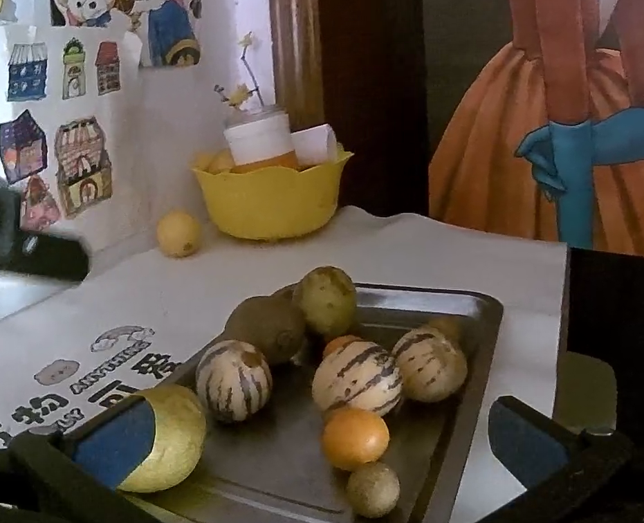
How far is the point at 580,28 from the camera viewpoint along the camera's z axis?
69.6 centimetres

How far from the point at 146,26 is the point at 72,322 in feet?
1.22

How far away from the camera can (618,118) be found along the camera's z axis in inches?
28.22

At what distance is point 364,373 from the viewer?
280 mm

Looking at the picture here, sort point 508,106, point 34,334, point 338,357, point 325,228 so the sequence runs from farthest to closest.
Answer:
1. point 508,106
2. point 325,228
3. point 34,334
4. point 338,357

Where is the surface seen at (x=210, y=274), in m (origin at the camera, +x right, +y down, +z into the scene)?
(-0.121, 0.014, 0.555)

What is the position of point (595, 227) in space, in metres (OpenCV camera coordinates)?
(0.467, -0.061, 0.794)

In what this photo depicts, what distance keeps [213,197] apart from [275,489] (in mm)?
429

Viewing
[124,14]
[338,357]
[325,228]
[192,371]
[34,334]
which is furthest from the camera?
[325,228]

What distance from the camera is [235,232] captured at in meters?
0.63

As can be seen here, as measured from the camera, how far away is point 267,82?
0.74m

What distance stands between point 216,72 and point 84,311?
414 mm

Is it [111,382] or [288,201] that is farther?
[288,201]

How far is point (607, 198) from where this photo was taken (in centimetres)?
76.7

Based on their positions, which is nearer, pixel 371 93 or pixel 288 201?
pixel 288 201

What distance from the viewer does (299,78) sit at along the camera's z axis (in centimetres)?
71.1

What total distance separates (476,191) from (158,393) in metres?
0.74

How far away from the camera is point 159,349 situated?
0.41 metres

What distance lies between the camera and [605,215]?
77.8 cm

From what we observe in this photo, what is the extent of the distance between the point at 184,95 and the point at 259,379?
0.48m

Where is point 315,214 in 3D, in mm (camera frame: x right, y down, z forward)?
(-8, -57, 632)

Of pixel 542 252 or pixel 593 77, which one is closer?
pixel 542 252

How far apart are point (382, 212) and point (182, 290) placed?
532 millimetres
